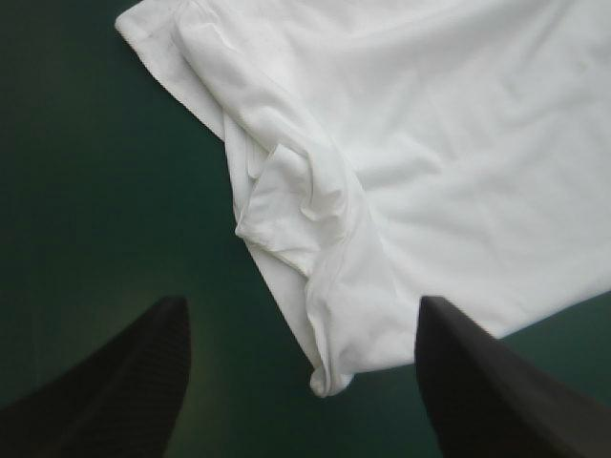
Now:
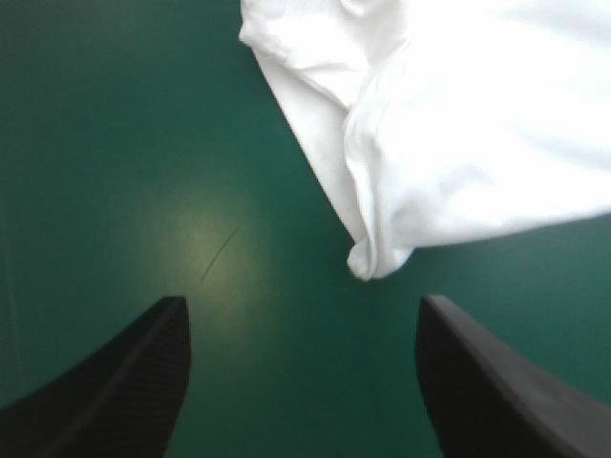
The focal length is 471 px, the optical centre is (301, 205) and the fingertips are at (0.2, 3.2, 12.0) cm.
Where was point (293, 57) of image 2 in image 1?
[271, 244]
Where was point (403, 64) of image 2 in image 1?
[342, 255]
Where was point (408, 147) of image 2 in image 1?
[347, 308]
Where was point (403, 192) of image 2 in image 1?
[346, 338]
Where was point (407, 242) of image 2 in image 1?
[349, 370]
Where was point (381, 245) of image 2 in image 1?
[332, 372]
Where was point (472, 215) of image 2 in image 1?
[391, 350]
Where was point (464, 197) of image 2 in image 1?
[386, 339]
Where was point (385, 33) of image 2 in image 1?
[329, 232]
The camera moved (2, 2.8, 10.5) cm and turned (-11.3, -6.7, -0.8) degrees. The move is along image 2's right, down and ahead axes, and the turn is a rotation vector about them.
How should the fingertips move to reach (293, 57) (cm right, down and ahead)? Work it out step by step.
Match in image 1: (271, 244)
Lens distortion: small
Corrected for the turn = (271, 244) rotated by (11.3, 6.7, 0.8) degrees = (326, 151)
Shift in y = 151 − 57 = 94 px
Pixels from centre = 151 − 205 = -54 px
Depth = (focal length × move down − pixels from centre × move ahead) / shift = (471 × 2.8 − (-54) × 10.5) / 94 = (1318.8 − (-567)) / 94 = 1885.8 / 94 = 20.1 cm
Right of the camera = (x − centre x) × depth / focal length = (293 − 301) × 20.1 / 471 = -0.3 cm
Down from the camera = (y − centre y) × depth / focal length = (57 − 205) × 20.1 / 471 = -6.3 cm
From the fingertips = (right, down, depth) − fingertips = (-0.3, -6.3, 20.1) − (0.2, 3.2, 12.0) = (-0.5, -9.5, 8.1) cm
Would closing now pinch that exact spot? no
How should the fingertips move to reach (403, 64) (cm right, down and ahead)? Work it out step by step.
Match in image 1: (342, 255)
Lens distortion: small
Corrected for the turn = (342, 255) rotated by (11.3, 6.7, 0.8) degrees = (398, 163)
Shift in y = 163 − 64 = 99 px
Pixels from centre = 163 − 205 = -42 px
Depth = (focal length × move down − pixels from centre × move ahead) / shift = (471 × 2.8 − (-42) × 10.5) / 99 = (1318.8 − (-441)) / 99 = 1759.8 / 99 = 17.8 cm
Right of the camera = (x − centre x) × depth / focal length = (403 − 301) × 17.8 / 471 = 3.9 cm
Down from the camera = (y − centre y) × depth / focal length = (64 − 205) × 17.8 / 471 = -5.3 cm
From the fingertips = (right, down, depth) − fingertips = (3.9, -5.3, 17.8) − (0.2, 3.2, 12.0) = (3.7, -8.5, 5.8) cm
Would closing now pinch that exact spot? no
